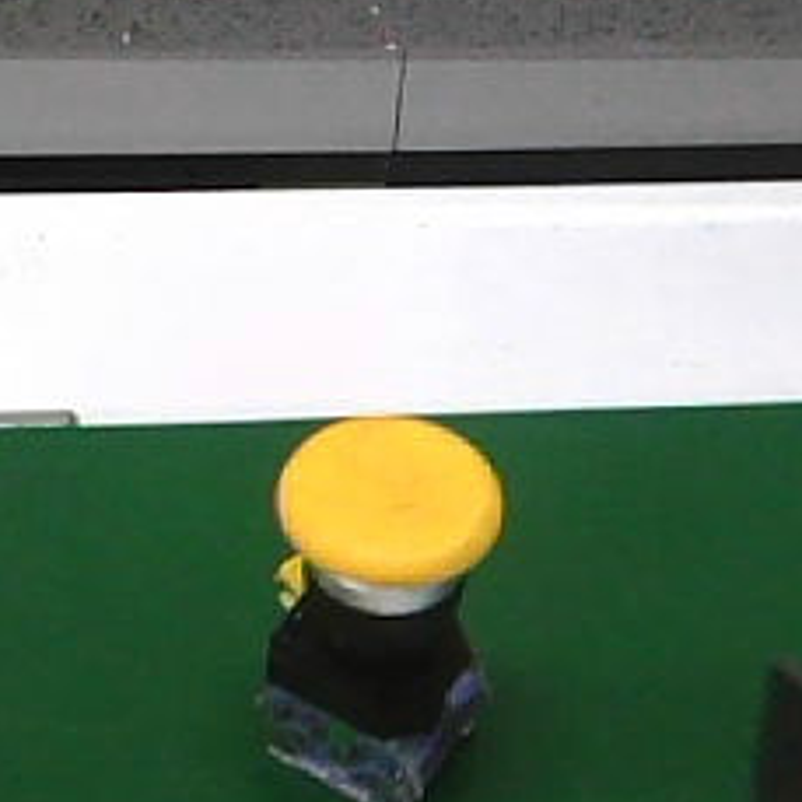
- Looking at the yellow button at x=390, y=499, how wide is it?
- about 3.8 cm
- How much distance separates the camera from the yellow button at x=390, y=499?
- about 29.3 cm
